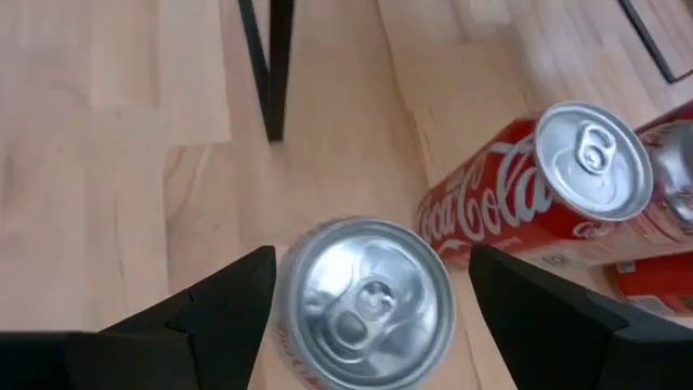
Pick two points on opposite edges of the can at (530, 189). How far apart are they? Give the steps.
True span ≈ 5.8 cm
Endpoints: (507, 126), (552, 246)
Apparent span = √((552 - 507)² + (246 - 126)²) = 128 px
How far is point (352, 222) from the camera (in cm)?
11.4
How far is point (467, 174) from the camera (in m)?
0.19
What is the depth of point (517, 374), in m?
0.08
